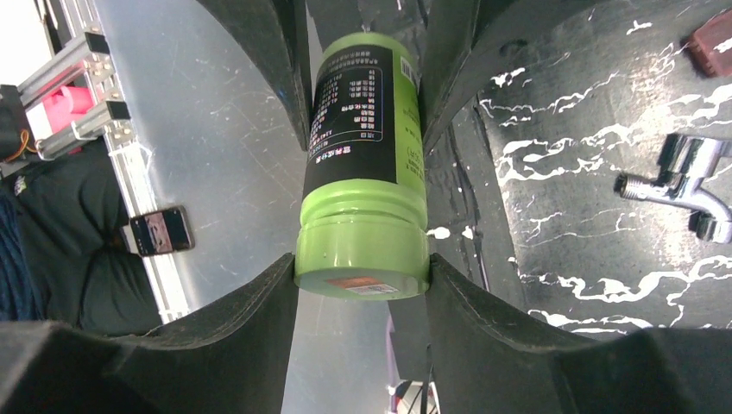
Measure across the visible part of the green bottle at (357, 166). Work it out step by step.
Real size ≈ 4.5 cm
Edge pixels: (306, 166), (423, 166)
Size in pixels = 423 − 306 = 117 px
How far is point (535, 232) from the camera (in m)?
0.364
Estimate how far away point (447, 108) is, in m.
0.146
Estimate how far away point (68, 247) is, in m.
0.761
